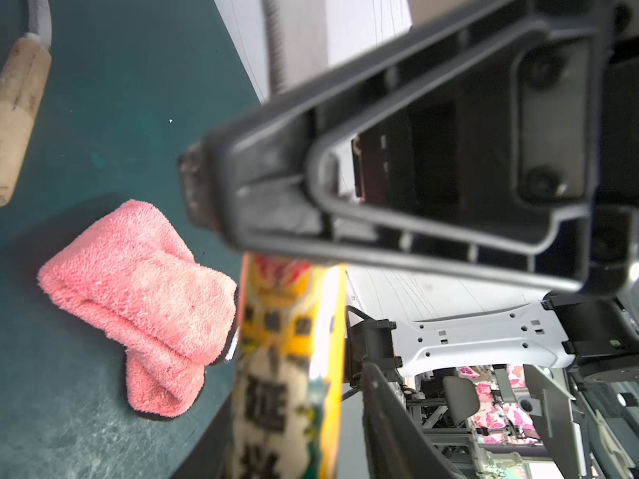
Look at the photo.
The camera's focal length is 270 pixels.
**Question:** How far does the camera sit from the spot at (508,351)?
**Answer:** About 14 inches from the camera.

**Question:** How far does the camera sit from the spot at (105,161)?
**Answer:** About 9 inches from the camera.

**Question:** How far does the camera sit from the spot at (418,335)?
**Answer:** About 15 inches from the camera.

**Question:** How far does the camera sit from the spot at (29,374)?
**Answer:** About 6 inches from the camera.

